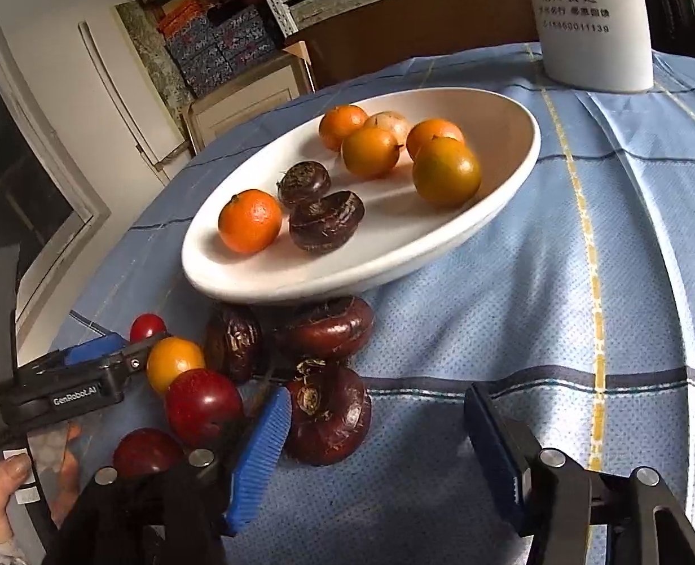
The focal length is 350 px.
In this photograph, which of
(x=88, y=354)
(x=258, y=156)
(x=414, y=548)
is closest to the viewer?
(x=414, y=548)

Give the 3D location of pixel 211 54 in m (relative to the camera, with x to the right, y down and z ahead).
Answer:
(-0.618, -1.000, 1.201)

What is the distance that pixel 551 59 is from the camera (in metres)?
0.28

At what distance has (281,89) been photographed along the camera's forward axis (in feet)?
3.67

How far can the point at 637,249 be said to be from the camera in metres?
0.13

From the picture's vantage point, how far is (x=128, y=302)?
1.038 feet

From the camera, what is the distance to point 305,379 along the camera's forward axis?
0.445 ft

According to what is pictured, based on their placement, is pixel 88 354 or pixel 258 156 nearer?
pixel 88 354

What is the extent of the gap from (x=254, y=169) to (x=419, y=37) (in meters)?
0.97

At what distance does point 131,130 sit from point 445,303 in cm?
153.2

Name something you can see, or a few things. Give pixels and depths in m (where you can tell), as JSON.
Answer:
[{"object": "white oval plate", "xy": [512, 166]}, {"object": "dark chestnut", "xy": [329, 414], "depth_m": 0.120}, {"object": "white thermos jug", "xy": [591, 13]}]

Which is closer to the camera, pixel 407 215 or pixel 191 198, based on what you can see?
pixel 407 215

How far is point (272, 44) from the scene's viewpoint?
1124mm

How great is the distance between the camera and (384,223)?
201 millimetres

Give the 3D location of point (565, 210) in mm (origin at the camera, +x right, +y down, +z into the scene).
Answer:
(119, -42, 162)

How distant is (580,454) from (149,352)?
0.731 ft

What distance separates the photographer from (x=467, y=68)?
0.40 m

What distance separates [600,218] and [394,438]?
6.04 inches
